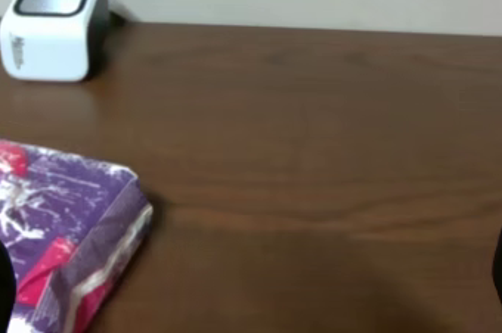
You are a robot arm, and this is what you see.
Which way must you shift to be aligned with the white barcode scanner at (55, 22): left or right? left
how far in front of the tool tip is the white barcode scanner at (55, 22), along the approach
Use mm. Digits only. 378
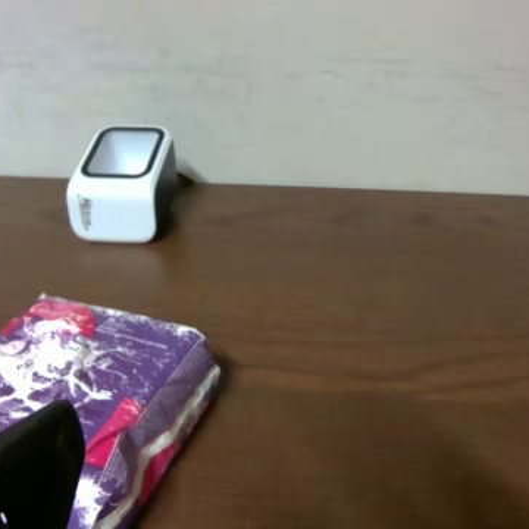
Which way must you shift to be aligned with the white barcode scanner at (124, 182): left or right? left
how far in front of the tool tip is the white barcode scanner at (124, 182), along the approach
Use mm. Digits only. 378
